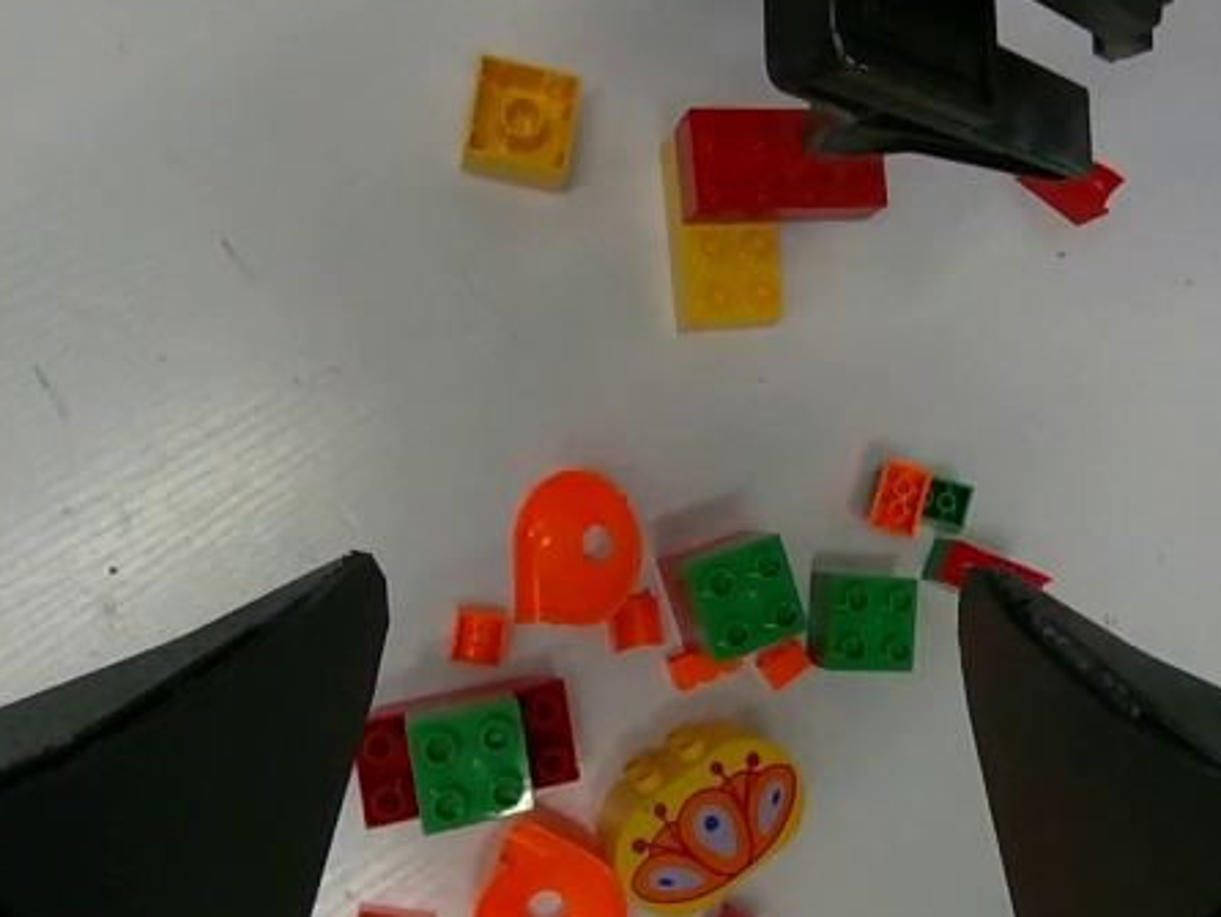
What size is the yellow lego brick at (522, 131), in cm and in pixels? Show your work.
Physical span: about 3.6 cm
Endpoints: (513, 183), (534, 67)
Span in pixels = sqrt((534 - 513)^2 + (183 - 67)^2) = 118 px
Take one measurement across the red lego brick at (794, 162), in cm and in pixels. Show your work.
Physical span: about 6.6 cm
Endpoints: (681, 166), (883, 160)
Span in pixels = sqrt((883 - 681)^2 + (166 - 160)^2) = 202 px
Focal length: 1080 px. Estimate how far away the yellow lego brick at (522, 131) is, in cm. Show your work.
Depth = focal length * physical span / span in pixels = 1080 * 3.6 / 118 = 32.9 cm
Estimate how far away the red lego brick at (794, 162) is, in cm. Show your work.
Depth = focal length * physical span / span in pixels = 1080 * 6.6 / 202 = 35.3 cm
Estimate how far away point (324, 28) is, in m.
0.332
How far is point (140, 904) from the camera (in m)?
0.088
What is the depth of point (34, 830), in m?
0.074
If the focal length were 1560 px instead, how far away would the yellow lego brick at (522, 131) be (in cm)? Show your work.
Depth = focal length * physical span / span in pixels = 1560 * 3.6 / 118 = 47.6 cm
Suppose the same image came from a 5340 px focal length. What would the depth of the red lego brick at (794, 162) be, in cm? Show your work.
Depth = focal length * physical span / span in pixels = 5340 * 6.6 / 202 = 174.5 cm
